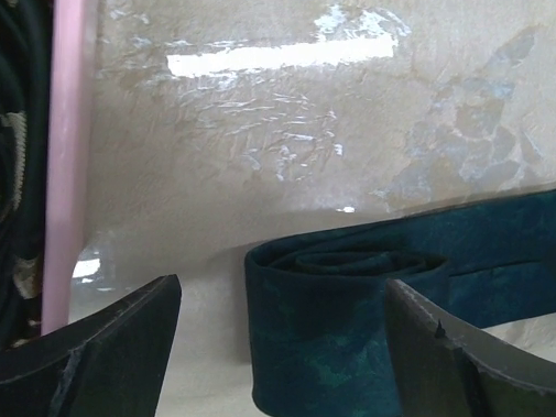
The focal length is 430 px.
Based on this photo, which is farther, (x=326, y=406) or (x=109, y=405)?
(x=326, y=406)

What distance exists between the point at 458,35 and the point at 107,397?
0.206 metres

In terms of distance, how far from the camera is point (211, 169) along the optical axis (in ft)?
0.614

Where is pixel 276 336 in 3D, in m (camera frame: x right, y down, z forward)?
(0.000, 0.051, 0.171)

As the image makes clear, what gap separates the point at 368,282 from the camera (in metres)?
0.166

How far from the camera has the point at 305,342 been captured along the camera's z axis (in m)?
0.169

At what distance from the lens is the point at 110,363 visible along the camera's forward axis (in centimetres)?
9.6

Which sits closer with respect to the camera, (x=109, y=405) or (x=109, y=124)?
(x=109, y=405)

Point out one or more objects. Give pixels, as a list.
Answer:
- tie (340,333)

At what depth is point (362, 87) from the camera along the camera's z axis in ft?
0.642

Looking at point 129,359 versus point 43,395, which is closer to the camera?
point 43,395

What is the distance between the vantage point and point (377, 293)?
0.548 ft

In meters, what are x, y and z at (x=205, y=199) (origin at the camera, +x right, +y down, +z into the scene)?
(-0.031, -0.004, 0.189)

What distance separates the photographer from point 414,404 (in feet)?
0.350

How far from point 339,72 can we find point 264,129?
4.3cm

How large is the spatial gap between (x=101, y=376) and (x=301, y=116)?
135 mm

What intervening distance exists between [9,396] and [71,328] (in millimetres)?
36

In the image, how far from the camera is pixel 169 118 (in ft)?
0.585
